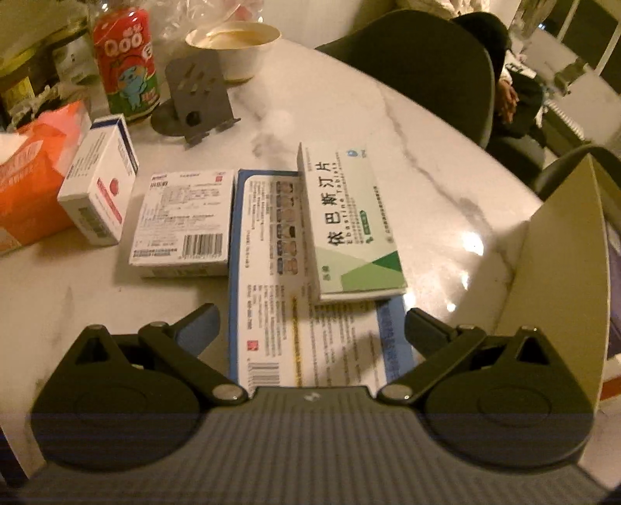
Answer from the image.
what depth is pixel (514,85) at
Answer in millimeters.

734mm

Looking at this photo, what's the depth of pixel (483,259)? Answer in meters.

0.230m

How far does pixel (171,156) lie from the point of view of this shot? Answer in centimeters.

23.4cm

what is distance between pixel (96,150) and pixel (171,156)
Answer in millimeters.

86mm

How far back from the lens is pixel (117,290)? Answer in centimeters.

16.4cm

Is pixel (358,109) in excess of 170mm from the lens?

yes

